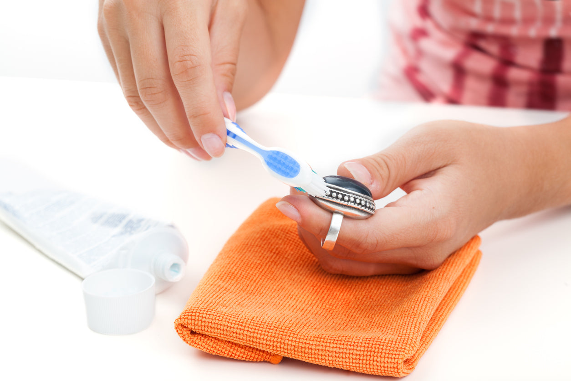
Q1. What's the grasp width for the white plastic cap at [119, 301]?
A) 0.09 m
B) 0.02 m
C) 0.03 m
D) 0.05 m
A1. C)

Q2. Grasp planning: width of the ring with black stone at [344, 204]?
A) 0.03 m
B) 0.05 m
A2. A)

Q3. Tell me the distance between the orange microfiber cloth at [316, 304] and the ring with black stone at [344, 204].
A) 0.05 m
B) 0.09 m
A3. A)

